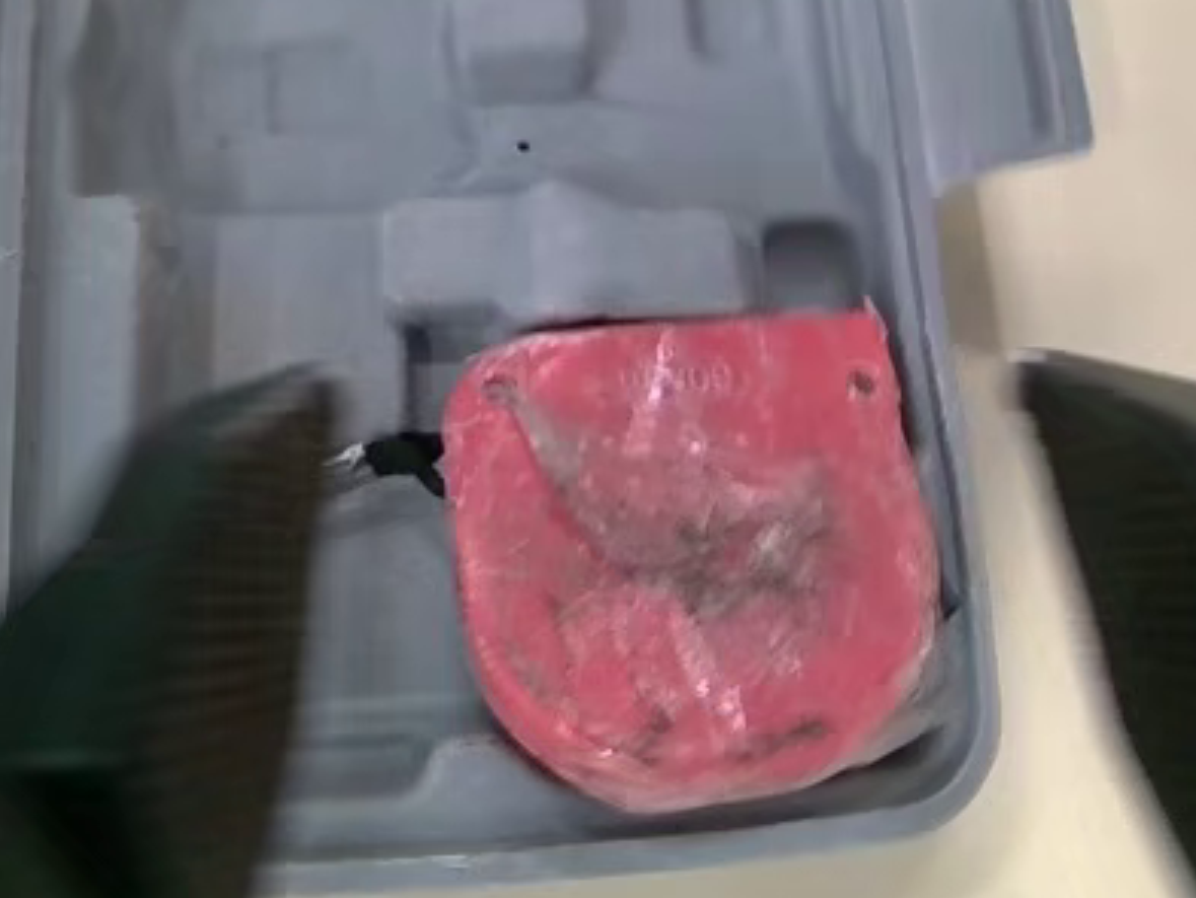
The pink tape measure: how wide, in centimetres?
5.8

